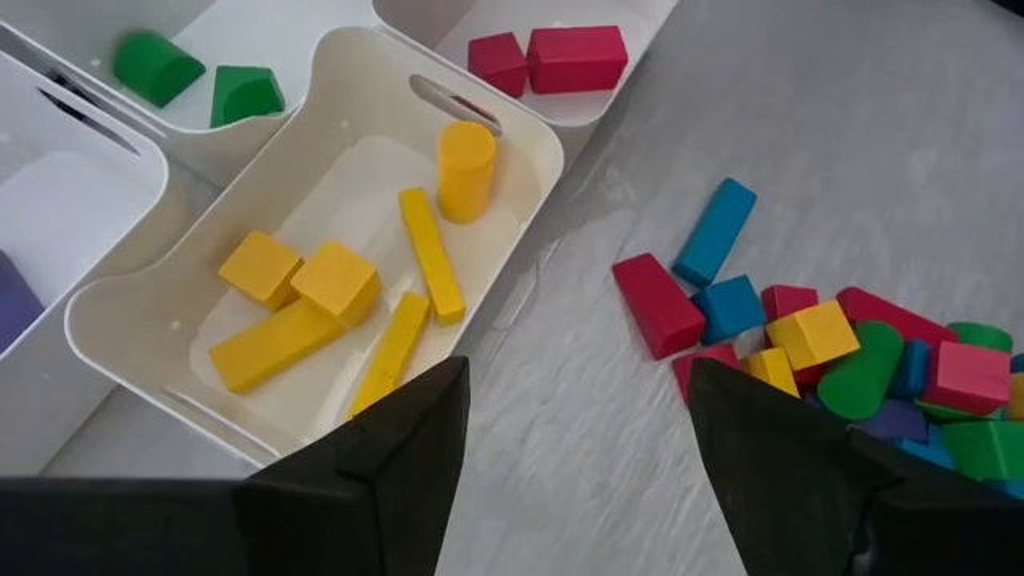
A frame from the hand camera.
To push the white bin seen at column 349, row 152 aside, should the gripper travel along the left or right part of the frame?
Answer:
left
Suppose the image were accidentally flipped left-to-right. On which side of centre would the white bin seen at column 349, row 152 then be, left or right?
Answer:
right
